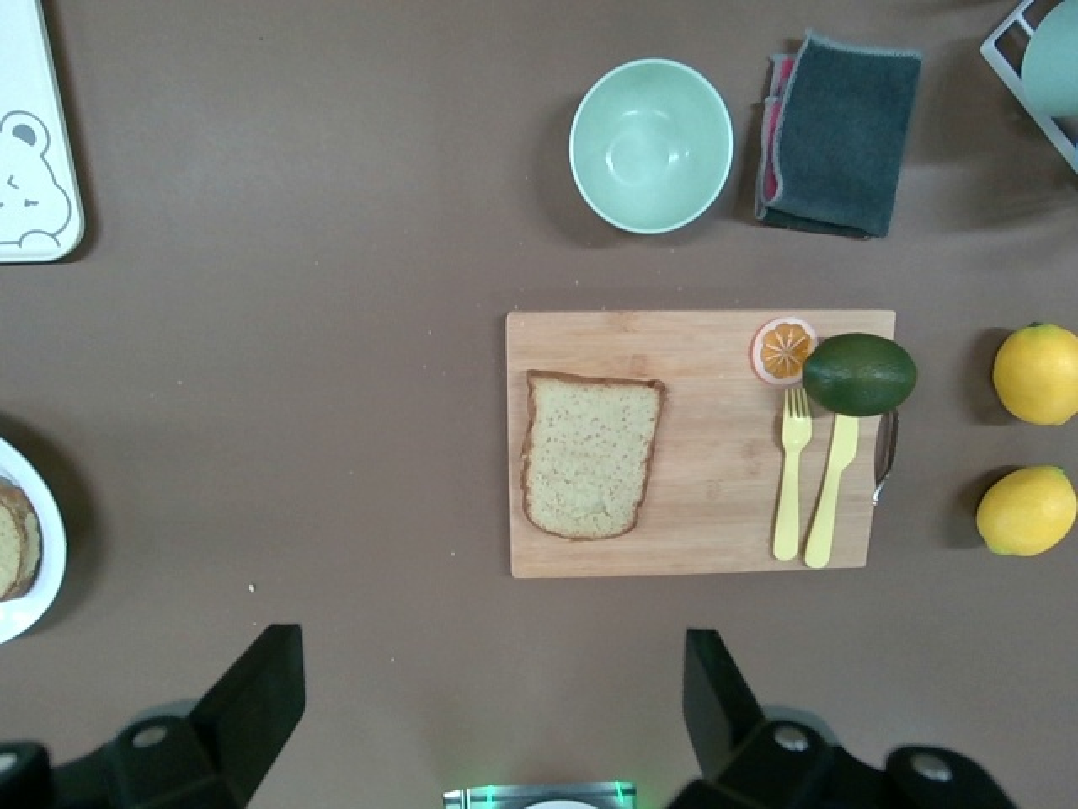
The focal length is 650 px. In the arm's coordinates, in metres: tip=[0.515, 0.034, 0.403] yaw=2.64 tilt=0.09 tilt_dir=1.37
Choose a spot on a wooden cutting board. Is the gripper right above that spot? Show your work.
Wooden cutting board: pixel (713, 489)
Where the gripper would land: (512, 383)
Offset right in the image ≈ 0.175 m
Offset up in the image ≈ -0.099 m
Image right, in the arm's axes = (cos(yaw), sin(yaw)) = (cos(2.64), sin(2.64)) = (-0.877, 0.481)
Image up, in the arm's axes = (-sin(yaw), cos(yaw)) = (-0.481, -0.877)
Move = offset right × image right + offset up × image up = 0.175 × (-0.877, 0.481) + (-0.099) × (-0.481, -0.877) = (-0.106, 0.171) m
Goal = tip + move = (0.515, 0.034) + (-0.106, 0.171) = (0.409, 0.205) m
Length of the move = √((-0.106)² + 0.171²) = 0.201 m
Lined up (within 0.02 m)? 0.201 ≥ 0.02, so no
